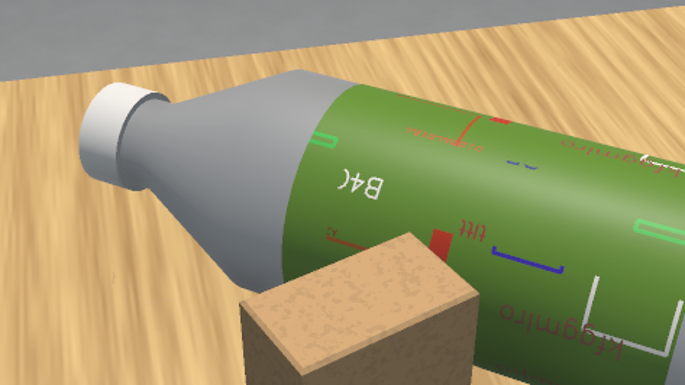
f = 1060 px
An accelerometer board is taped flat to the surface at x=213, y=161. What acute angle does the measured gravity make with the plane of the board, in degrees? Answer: 35
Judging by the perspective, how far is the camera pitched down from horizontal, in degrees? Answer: 36
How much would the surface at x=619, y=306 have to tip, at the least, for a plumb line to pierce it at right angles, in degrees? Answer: 60
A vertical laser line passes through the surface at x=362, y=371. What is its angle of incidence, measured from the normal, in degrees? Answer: 90
